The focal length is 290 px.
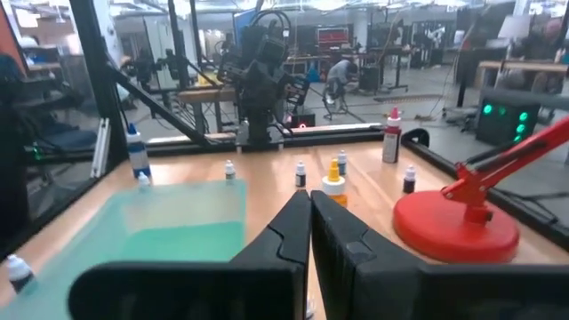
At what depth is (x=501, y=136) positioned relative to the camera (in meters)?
3.366

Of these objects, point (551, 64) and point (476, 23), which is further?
point (476, 23)

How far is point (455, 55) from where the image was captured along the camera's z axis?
14.938 ft

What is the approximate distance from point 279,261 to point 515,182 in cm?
325.2

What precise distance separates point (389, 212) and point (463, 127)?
14.490ft

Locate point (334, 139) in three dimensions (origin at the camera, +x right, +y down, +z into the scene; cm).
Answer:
(13.9, -5.6, 78.5)

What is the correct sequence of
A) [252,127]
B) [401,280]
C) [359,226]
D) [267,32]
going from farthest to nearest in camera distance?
[252,127] > [267,32] > [359,226] > [401,280]

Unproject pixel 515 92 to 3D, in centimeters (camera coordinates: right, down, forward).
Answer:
(268.8, -77.4, 331.9)

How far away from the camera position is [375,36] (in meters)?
4.484

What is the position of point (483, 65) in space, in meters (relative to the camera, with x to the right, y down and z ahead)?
(2.699, -1.274, 3.867)

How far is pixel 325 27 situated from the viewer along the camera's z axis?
436.3 cm

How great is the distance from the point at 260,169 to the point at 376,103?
4657 mm

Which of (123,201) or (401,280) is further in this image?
(123,201)

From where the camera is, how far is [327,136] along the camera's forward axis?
798 mm

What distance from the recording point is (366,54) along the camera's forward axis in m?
4.565

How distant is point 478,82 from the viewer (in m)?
4.201

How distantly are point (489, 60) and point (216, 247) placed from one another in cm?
468.6

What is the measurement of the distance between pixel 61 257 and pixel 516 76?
4.601 metres

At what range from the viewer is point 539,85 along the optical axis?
11.171ft

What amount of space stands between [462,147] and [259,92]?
361.1cm

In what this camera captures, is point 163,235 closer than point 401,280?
No

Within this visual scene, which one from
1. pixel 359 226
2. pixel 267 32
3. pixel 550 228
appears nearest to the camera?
pixel 359 226

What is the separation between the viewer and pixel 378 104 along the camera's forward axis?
16.152 ft
